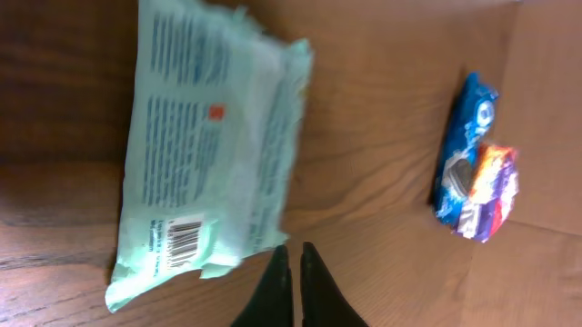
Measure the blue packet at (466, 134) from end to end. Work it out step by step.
Actual span ≈ 18.9 cm
Opposite edges: (439, 218), (483, 84)
Span in pixels = sqrt((483 - 439)^2 + (218 - 84)^2) = 141 px
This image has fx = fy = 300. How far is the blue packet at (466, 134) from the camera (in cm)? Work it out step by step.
Distance from the camera = focal length * actual span / span in pixels = 300 * 18.9 / 141 = 40.2 cm
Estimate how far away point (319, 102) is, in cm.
21.1
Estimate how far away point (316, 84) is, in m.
0.207
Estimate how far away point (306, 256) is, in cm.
8.4
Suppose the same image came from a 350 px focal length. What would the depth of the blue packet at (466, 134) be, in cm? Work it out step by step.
Distance from the camera = focal length * actual span / span in pixels = 350 * 18.9 / 141 = 46.9 cm
